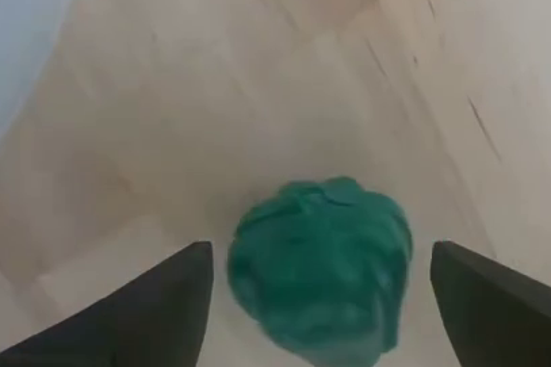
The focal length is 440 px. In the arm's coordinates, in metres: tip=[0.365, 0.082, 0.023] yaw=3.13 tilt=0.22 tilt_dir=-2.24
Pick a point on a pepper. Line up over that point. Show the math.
Pepper: pixel (321, 270)
Spot straight below the gripper: (330, 254)
Error right in the picture ≈ -0.004 m
Error up in the picture ≈ 0.000 m
Picture right, in the arm's axes = (cos(yaw), sin(yaw)) = (cos(3.13), sin(3.13)) = (-1.000, 0.012)
Picture up, in the arm's axes = (-sin(yaw), cos(yaw)) = (-0.012, -1.000)
Move = error right × picture right + error up × picture up = -0.004 × (-1.000, 0.012) + 0.000 × (-0.012, -1.000) = (0.004, 0.000) m
Target = tip + move = (0.365, 0.082) + (0.004, 0.000) = (0.369, 0.082) m
Length of the move = √(0.004² + 0.000²) = 0.004 m
Already lined up (within 0.02 m)? 0.004 < 0.02, so yes
